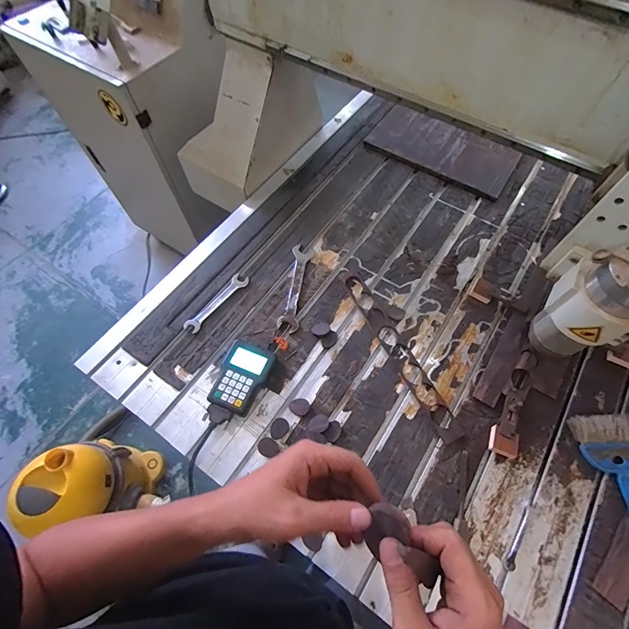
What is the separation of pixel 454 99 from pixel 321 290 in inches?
18.65

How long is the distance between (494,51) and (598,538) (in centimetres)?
87.3

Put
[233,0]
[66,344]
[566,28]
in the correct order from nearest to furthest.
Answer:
1. [566,28]
2. [233,0]
3. [66,344]

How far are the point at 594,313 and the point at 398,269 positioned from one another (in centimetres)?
43.8

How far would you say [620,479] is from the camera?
63.8 cm

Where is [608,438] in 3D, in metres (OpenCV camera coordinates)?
(0.594, 0.251, 0.666)

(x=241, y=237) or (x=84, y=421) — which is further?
(x=84, y=421)

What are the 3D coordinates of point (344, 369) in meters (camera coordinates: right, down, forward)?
(0.069, 0.124, 0.767)

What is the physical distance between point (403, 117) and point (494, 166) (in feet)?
1.125

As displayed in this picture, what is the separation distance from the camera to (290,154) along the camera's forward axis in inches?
42.60

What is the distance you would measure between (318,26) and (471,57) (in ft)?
1.056

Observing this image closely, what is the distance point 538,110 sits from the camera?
58.2 cm

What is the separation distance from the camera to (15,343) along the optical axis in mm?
1638

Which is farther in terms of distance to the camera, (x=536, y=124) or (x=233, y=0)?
(x=233, y=0)

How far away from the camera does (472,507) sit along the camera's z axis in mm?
634

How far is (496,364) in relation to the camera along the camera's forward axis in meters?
0.742

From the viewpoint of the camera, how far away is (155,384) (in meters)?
0.767

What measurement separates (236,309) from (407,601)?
2.299 feet

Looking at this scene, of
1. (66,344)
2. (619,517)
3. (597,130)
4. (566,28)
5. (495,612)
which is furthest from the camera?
(66,344)

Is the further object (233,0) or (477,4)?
(233,0)

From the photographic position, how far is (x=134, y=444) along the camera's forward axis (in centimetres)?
140.2

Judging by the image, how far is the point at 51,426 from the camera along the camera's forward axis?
146.4 cm

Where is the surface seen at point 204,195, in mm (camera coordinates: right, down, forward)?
(-358, -386, 1143)
